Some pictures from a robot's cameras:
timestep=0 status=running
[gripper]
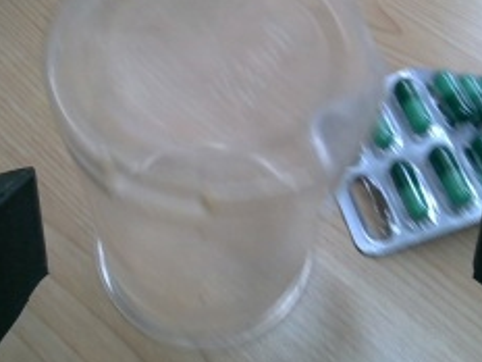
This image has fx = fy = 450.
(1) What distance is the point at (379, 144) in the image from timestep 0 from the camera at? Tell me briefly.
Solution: Somewhere near 15.4 cm.
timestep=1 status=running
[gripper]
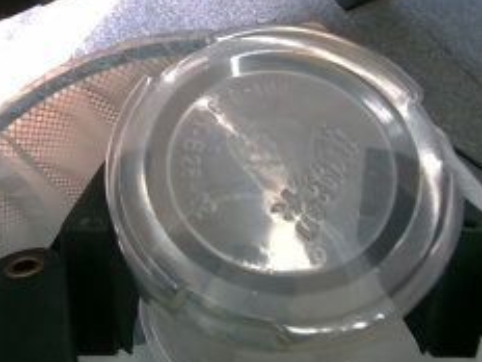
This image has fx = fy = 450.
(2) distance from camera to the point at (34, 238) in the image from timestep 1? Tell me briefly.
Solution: Close to 24.6 cm.
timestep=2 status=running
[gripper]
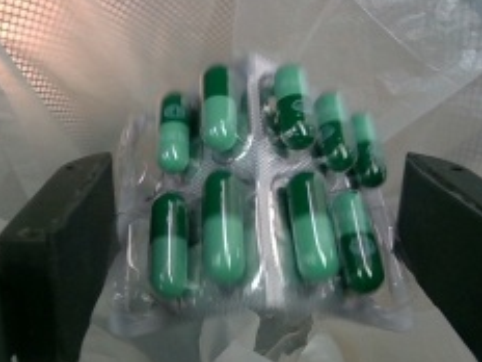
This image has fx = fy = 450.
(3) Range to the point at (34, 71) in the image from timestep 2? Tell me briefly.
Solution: It's roughly 18.0 cm from the lens.
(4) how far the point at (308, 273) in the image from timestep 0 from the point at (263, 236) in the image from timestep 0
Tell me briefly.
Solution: Roughly 1.8 cm.
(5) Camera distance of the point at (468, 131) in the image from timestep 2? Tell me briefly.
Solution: It's about 16.5 cm away.
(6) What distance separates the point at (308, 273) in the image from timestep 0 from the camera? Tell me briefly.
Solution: Looks like 14.5 cm.
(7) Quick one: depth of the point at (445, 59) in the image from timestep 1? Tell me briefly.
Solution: 136.6 cm from the camera.
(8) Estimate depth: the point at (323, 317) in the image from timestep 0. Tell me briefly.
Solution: 14.0 cm from the camera.
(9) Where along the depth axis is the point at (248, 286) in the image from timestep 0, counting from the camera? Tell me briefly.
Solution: Roughly 14.2 cm from the viewpoint.
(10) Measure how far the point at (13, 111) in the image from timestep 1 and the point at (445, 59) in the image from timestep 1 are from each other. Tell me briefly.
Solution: 140.9 cm or so.
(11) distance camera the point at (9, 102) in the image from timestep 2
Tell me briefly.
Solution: Its depth is about 17.5 cm.
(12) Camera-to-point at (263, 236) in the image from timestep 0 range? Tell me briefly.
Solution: 14.8 cm, roughly.
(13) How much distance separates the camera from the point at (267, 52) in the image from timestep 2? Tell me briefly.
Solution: About 19.5 cm.
